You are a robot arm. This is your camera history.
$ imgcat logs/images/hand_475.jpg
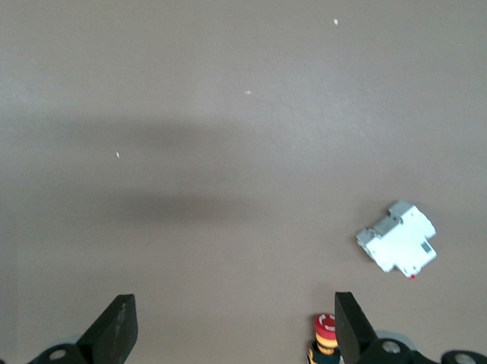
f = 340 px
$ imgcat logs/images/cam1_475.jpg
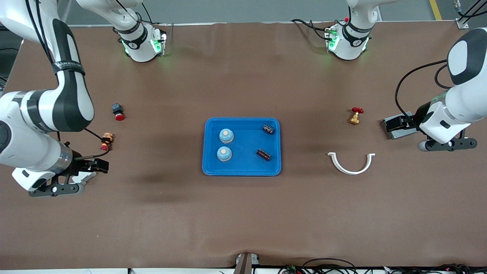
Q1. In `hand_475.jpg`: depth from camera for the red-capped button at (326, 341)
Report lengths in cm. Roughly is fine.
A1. 41

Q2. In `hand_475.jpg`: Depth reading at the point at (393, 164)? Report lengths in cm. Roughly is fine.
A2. 40

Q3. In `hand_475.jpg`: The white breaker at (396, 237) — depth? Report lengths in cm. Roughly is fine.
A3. 38

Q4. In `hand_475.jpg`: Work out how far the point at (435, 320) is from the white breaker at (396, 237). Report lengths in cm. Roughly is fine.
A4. 15

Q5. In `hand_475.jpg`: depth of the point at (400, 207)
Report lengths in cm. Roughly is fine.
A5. 40

